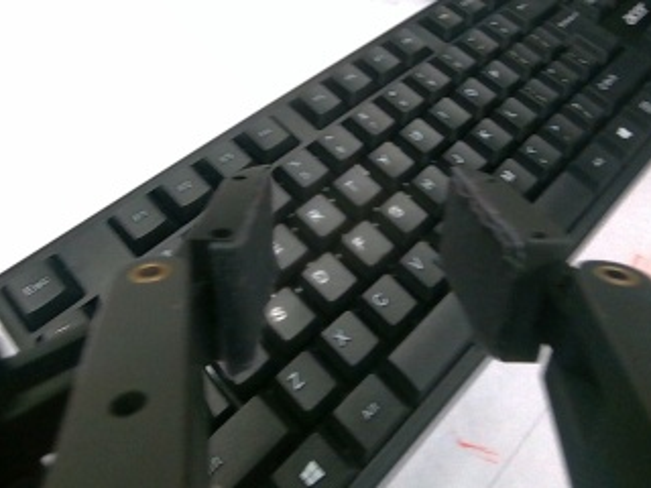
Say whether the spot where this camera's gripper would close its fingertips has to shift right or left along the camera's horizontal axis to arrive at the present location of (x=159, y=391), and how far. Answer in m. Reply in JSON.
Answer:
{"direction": "left", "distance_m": 0.027}

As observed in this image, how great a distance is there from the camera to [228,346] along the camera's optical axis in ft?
0.284

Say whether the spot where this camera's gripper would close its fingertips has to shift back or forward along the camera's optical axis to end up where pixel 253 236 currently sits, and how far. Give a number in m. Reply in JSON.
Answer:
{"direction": "back", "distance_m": 0.020}

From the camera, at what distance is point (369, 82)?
189 millimetres

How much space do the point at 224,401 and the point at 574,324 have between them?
0.096 meters

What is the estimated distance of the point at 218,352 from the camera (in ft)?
0.285

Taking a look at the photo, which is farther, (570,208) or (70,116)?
(70,116)

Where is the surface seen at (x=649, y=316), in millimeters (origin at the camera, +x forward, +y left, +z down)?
(66, -49, 11)

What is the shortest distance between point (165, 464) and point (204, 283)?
0.127ft

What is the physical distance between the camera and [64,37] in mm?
217

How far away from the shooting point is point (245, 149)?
17.3 centimetres

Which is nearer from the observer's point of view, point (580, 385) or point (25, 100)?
point (580, 385)

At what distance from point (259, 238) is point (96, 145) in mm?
132

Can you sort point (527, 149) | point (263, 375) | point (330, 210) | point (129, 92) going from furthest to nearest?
1. point (129, 92)
2. point (527, 149)
3. point (330, 210)
4. point (263, 375)

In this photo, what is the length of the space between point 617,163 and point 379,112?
102 mm

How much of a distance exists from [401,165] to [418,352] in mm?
71

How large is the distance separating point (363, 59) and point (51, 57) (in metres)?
0.148

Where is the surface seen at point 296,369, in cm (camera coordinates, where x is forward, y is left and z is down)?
(13.3, 0.9, 3.8)

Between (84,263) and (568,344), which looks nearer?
(568,344)

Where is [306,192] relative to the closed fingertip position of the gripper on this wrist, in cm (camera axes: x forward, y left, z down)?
(5.4, 1.3, -1.4)

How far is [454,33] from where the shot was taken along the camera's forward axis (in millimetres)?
212

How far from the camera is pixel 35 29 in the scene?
21.8 centimetres

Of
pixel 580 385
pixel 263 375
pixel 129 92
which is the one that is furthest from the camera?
pixel 129 92

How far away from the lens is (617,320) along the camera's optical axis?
0.214 ft

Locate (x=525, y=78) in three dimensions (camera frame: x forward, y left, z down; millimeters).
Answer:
(202, -93, -77)

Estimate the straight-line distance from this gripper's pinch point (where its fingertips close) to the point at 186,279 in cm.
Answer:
4.4

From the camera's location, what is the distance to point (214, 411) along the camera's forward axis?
0.127m
